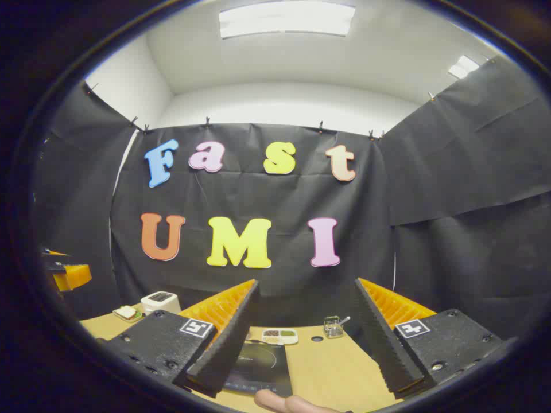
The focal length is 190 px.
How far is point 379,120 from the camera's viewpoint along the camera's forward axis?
163.2cm

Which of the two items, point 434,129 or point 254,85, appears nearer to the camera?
point 434,129

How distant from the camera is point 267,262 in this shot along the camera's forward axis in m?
0.99

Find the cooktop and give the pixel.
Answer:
[260, 361]

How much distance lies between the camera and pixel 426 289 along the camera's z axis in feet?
1.94

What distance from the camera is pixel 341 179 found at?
3.612 feet

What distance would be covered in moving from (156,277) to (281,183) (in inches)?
40.58

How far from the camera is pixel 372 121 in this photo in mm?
1622

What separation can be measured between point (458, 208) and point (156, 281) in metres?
1.63

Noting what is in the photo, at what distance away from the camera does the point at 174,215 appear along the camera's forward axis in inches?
39.34

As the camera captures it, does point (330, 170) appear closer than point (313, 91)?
Yes

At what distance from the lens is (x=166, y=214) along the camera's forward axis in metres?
0.99

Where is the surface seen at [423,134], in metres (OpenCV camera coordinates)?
(0.807, -0.481, 0.718)

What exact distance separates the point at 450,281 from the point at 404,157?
0.84 m

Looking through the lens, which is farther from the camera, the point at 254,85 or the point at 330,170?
the point at 254,85

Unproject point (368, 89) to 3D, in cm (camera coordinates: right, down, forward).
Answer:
(119.1, -188.4, 184.3)

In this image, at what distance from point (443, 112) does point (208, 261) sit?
1627 mm

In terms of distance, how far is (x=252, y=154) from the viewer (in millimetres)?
1174
